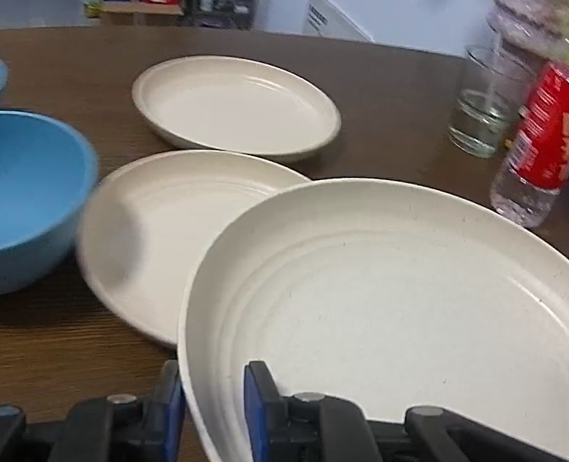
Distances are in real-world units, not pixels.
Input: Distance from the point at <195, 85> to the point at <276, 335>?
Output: 16.9 in
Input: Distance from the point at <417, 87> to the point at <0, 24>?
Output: 104.2 in
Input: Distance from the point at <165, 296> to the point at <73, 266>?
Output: 2.8 in
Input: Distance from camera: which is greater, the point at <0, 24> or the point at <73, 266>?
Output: the point at <0, 24>
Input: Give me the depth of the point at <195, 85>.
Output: 22.2 in
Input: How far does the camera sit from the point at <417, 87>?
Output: 28.3 in
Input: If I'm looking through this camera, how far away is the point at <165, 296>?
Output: 13.6 in
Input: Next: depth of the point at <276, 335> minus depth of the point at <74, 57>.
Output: -15.7 in
